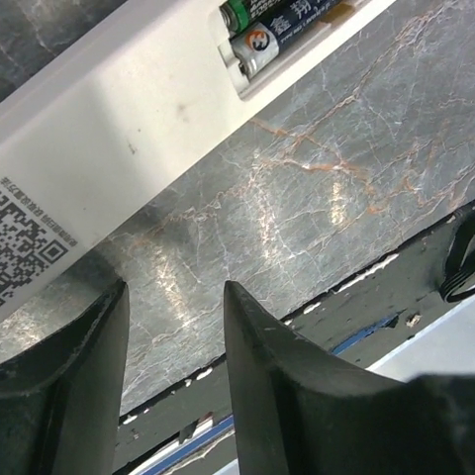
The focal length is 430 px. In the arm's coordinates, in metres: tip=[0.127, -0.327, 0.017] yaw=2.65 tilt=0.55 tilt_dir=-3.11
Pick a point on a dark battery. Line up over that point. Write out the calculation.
Dark battery: pixel (282, 25)
Where the gripper would land: (161, 276)
Error right in the image ≈ 0.023 m
Error up in the image ≈ 0.084 m
Image right, in the arm's axes = (cos(yaw), sin(yaw)) = (cos(2.65), sin(2.65)) = (-0.882, 0.472)
Image up, in the arm's axes = (-sin(yaw), cos(yaw)) = (-0.472, -0.882)
Move = error right * image right + error up * image up = 0.023 * (-0.882, 0.472) + 0.084 * (-0.472, -0.882) = (-0.060, -0.063) m
Goal = tip + move = (0.127, -0.327) + (-0.060, -0.063) = (0.067, -0.390) m
Length of the move = sqrt((-0.060)^2 + (-0.063)^2) = 0.087 m
Lined up to begin with (within 0.02 m)? 0.087 >= 0.02, so no
